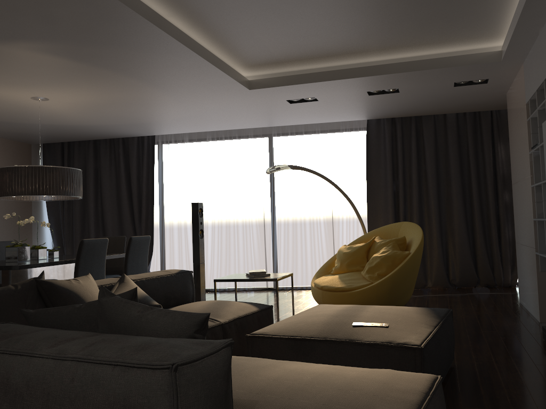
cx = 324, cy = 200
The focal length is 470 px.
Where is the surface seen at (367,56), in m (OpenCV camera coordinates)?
(0.44, -1.45, 4.73)

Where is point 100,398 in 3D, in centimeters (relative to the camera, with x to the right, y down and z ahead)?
(-60, 53, 126)

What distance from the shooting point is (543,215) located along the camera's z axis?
4.31 meters

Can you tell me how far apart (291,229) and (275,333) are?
4683mm

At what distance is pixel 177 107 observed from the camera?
18.7ft

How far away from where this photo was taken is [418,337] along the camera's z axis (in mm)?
2499

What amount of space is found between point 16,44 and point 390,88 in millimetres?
3501

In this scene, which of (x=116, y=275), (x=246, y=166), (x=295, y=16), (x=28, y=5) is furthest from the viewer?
(x=246, y=166)

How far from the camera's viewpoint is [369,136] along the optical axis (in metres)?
6.94

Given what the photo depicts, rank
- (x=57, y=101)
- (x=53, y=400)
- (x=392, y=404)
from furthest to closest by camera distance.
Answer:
1. (x=57, y=101)
2. (x=392, y=404)
3. (x=53, y=400)

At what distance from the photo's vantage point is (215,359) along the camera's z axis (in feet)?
4.31

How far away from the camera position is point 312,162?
741 cm

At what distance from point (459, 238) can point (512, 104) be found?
214 centimetres

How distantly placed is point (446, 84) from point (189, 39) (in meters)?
2.80

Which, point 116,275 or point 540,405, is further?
point 116,275

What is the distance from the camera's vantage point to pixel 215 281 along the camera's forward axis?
4178 millimetres

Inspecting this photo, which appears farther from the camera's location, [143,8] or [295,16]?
[295,16]

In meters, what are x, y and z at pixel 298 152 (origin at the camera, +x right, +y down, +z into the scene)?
(-0.42, -0.76, 7.48)

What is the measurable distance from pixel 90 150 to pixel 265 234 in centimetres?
318

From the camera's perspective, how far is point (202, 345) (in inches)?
53.4

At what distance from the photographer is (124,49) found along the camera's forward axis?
381 cm

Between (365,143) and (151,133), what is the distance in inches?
129

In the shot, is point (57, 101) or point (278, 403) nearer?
point (278, 403)
